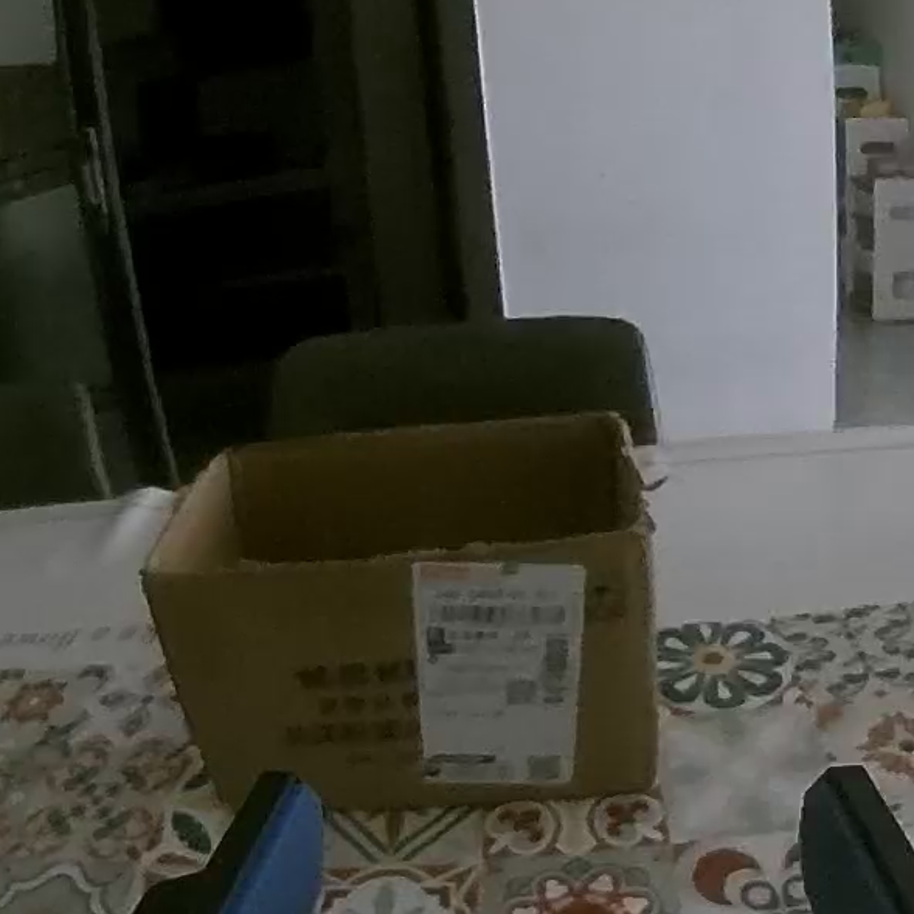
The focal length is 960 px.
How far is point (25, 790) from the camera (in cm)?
50.0
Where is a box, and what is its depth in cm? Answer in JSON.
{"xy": [376, 610], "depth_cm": 41.8}
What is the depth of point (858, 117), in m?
3.48
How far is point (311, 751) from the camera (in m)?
0.46
